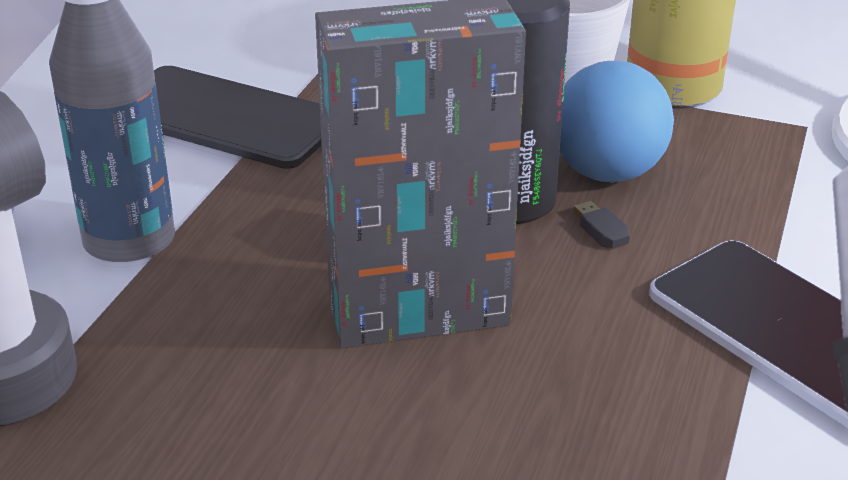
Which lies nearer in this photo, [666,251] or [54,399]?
[54,399]

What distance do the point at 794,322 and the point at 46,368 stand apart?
0.37 metres

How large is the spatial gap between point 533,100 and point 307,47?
11.23 inches

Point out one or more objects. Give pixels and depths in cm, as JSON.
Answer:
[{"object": "ball", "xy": [614, 121], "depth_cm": 74.5}, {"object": "phone", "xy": [237, 117], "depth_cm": 84.1}]

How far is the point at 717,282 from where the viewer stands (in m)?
0.70

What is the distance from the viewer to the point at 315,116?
33.17 inches

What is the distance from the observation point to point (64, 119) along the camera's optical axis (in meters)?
0.68

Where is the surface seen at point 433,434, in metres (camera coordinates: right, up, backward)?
(0.004, -0.092, -0.614)

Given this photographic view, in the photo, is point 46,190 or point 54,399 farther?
point 46,190

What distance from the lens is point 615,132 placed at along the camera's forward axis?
74.6 cm

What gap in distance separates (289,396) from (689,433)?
19.3 cm

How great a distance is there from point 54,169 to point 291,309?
0.21 metres

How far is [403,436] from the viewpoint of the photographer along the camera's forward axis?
24.12 inches

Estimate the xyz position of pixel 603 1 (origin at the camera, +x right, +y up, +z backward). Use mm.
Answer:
(118, 157, -854)

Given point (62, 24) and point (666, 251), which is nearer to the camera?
point (62, 24)

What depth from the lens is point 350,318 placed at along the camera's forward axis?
654mm

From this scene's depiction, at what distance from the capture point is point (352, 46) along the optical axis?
569 mm

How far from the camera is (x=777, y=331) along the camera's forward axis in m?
0.66
